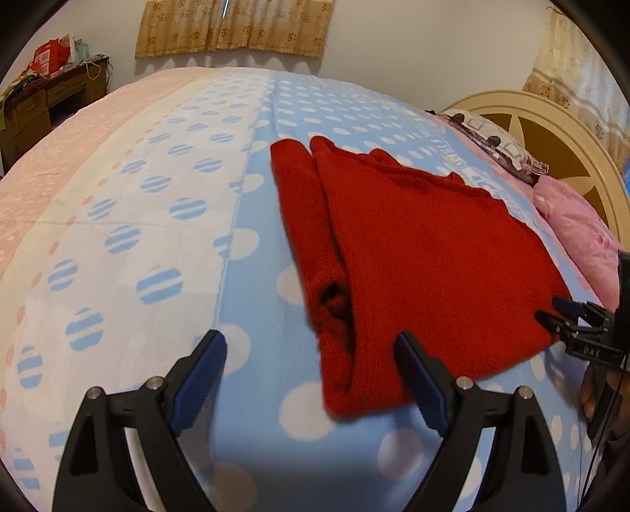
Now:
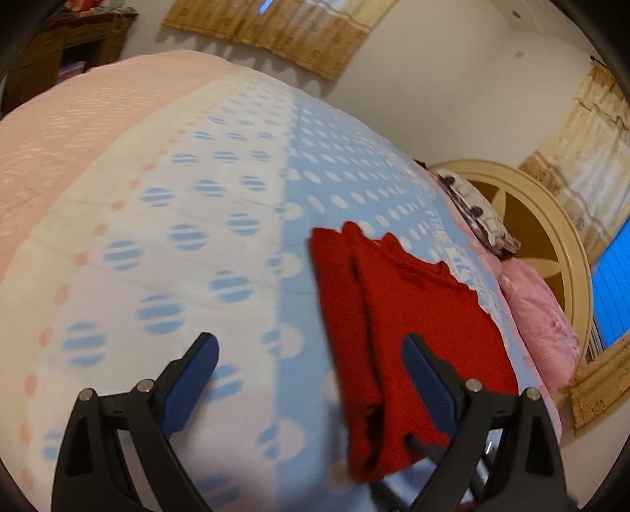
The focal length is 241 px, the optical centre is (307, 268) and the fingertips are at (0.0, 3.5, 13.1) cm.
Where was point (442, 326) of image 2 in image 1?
[459, 226]
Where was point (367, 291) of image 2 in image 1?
[334, 189]
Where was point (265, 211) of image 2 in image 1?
[232, 152]
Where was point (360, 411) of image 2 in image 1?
[324, 305]
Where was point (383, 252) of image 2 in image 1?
[366, 161]
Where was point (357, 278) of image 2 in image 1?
[324, 179]
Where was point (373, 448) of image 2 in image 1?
[350, 360]
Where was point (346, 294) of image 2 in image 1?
[310, 195]
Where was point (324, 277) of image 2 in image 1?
[283, 182]
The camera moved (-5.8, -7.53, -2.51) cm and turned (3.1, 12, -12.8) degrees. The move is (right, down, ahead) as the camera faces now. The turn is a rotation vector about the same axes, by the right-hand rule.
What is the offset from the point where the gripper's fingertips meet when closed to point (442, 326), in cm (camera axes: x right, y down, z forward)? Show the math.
Match in image 1: (459, 226)
Lens distortion: too large to triangulate
Estimated depth ≈ 27.3 cm
Right of the camera ≈ 17.6 cm
Down from the camera ≈ 7.5 cm
From the fingertips = (right, down, depth) - fingertips = (17.6, 7.5, 27.3) - (0.0, 3.5, 13.1) = (17.6, 4.0, 14.2) cm
Would the fingertips close on that exact spot? no
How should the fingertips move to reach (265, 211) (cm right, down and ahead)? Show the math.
Match in image 1: (232, 152)
Lens distortion: too large to triangulate
Estimated depth ≈ 24.6 cm
Right of the camera ≈ -4.4 cm
Down from the camera ≈ -6.0 cm
From the fingertips = (right, down, depth) - fingertips = (-4.4, -6.0, 24.6) - (0.0, 3.5, 13.1) = (-4.4, -9.5, 11.5) cm
Would the fingertips close on that exact spot? no
